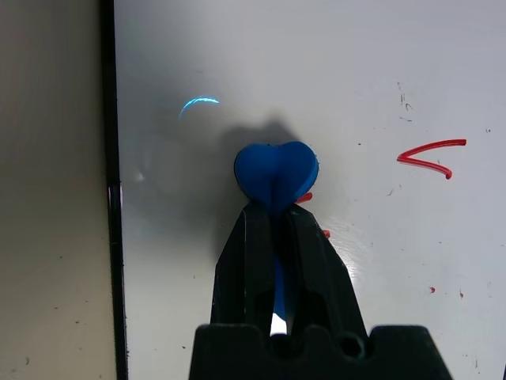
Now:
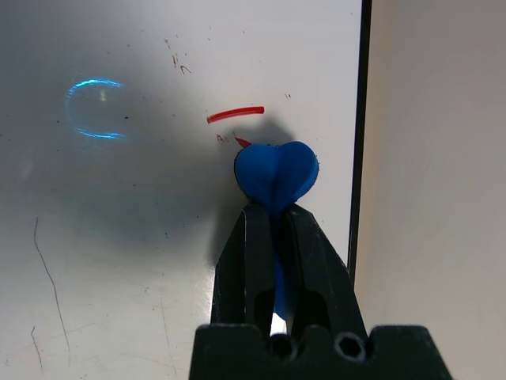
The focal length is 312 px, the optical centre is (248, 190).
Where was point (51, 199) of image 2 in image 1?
hidden
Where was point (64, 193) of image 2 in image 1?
hidden
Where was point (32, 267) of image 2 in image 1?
hidden
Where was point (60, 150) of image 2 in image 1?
hidden
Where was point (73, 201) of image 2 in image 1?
hidden
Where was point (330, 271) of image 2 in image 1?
on the gripper
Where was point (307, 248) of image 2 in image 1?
on the gripper
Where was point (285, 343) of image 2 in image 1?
on the gripper
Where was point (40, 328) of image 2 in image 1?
hidden
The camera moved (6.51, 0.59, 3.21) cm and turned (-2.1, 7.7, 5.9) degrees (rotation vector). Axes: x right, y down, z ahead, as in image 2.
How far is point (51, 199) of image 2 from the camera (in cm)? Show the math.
Match in image 1: hidden, so can't triangulate
Depth: about 10.8 cm
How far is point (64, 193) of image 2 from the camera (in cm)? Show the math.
Match in image 1: hidden, so can't triangulate
Depth: about 11.0 cm
